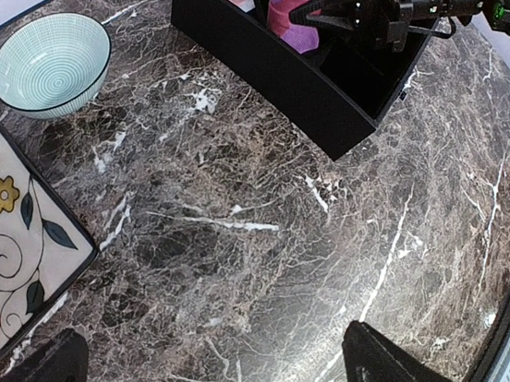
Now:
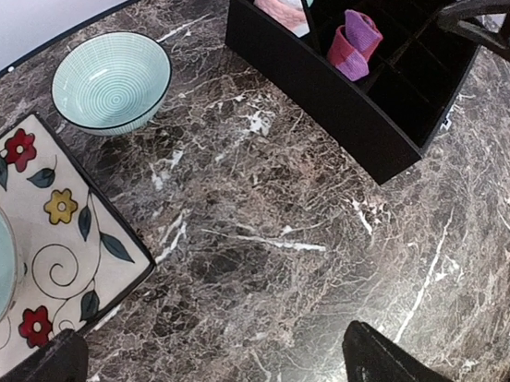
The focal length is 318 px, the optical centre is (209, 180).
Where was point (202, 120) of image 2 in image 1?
[146, 100]
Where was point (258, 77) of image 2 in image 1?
[204, 54]
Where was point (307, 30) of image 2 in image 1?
[253, 5]
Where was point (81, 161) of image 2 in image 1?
[24, 148]
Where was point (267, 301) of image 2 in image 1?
[219, 284]
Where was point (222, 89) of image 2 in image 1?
[166, 68]
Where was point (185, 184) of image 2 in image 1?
[128, 165]
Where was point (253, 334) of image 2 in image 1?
[207, 320]
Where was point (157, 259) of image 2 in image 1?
[101, 245]
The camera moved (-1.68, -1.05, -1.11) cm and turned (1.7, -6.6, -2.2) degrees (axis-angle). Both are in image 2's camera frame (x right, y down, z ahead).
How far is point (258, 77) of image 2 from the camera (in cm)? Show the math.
Match in image 1: (204, 54)
Lens distortion: too large to triangulate
Estimated depth ≈ 34.1 cm
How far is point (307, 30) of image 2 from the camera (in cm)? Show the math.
Match in image 1: (253, 5)
Lens distortion: too large to triangulate
Estimated depth ≈ 29.4 cm
